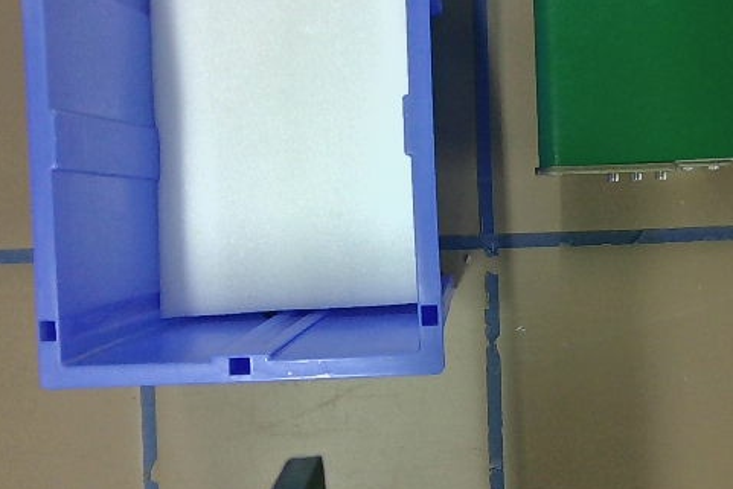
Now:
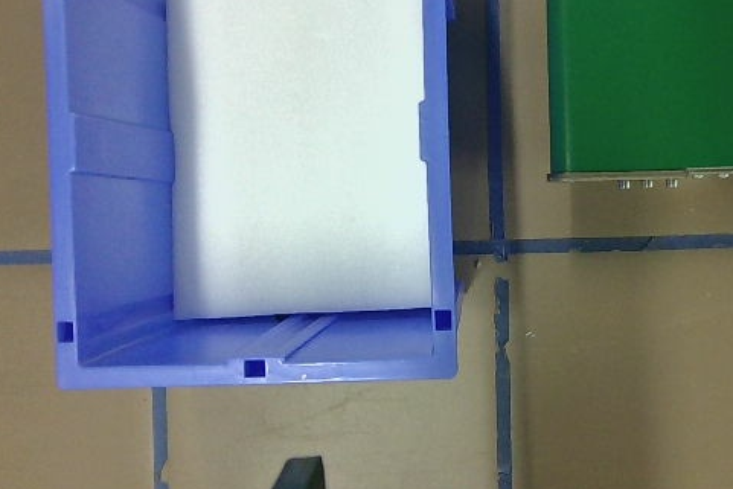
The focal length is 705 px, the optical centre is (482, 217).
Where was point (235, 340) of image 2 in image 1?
[222, 338]
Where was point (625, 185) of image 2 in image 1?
[614, 177]
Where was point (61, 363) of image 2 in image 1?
[44, 362]
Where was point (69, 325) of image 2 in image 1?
[51, 324]
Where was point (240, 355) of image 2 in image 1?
[225, 353]
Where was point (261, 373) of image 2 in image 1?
[246, 371]
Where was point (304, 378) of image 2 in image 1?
[290, 375]
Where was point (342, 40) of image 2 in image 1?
[327, 34]
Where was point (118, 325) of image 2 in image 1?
[102, 323]
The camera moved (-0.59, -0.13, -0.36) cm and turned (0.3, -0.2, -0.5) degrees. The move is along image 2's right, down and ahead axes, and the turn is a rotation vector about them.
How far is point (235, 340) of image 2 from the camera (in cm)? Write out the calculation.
Match in image 1: (222, 338)
Lens distortion: small
Corrected for the turn = (222, 338) rotated by (-0.3, 0.2, 0.5) degrees = (223, 339)
Shift in x = 223 − 235 = -12 px
Pixels from centre = 223 − 482 = -259 px
Depth = (focal length × move right − pixels from centre × move ahead) / shift = (705 × (-0.59) − (-259) × (-0.36)) / (-12) = (-415.95 − 93.24) / (-12) = -509.19 / (-12) = 42.4 cm
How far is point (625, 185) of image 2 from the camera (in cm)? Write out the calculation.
Match in image 1: (614, 177)
Lens distortion: small
Corrected for the turn = (614, 177) rotated by (-0.3, 0.2, 0.5) degrees = (617, 182)
Shift in x = 617 − 625 = -8 px, too small to triangulate
Depth by eye ≈ 47.0 cm
